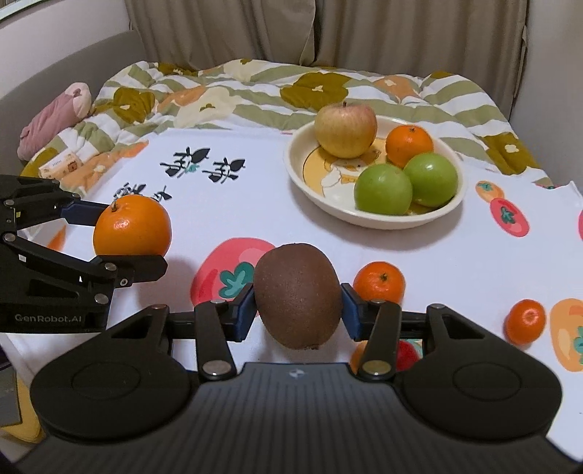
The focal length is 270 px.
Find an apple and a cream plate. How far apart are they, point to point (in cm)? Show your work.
Apple: at (345, 129), depth ≈ 27.2 cm
Cream plate: at (327, 178), depth ≈ 29.1 cm
Gap in the image plane ≈ 5.4 cm
Depth gap = 29.1 - 27.2 = 1.9 cm
Total distance = sqrt(gap in the image plane^2 + depth gap^2) = sqrt(5.4^2 + 1.9^2) = 5.7 cm
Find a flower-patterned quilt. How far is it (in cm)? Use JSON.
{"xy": [146, 99], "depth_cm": 95.3}
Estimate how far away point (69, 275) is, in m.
0.10
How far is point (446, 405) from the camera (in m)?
0.04
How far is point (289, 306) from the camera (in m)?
0.12
